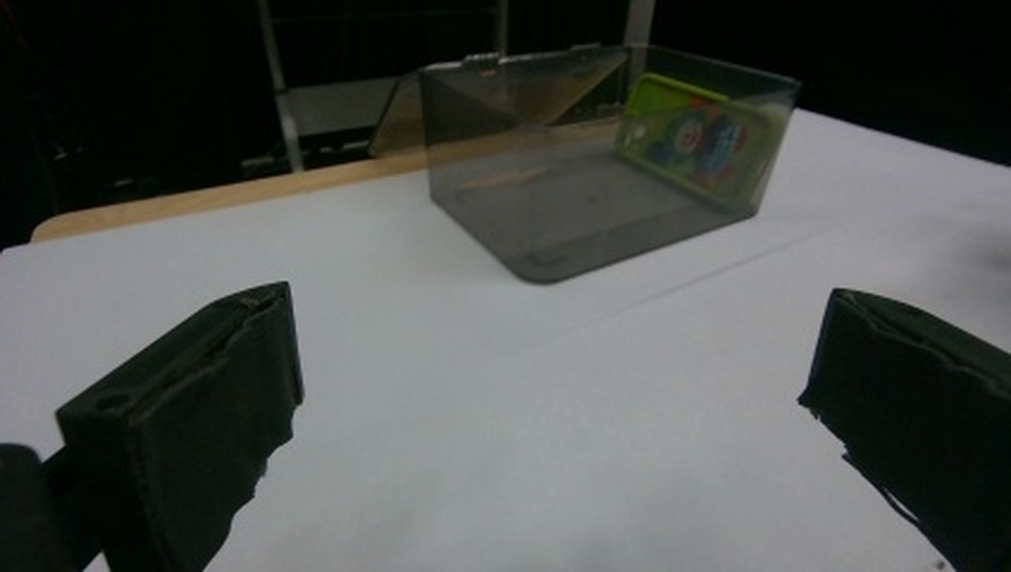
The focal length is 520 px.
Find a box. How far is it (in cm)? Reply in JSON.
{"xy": [602, 146], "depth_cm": 28.8}
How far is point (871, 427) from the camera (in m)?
0.076
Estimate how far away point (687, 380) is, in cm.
25.7
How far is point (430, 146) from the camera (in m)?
0.386
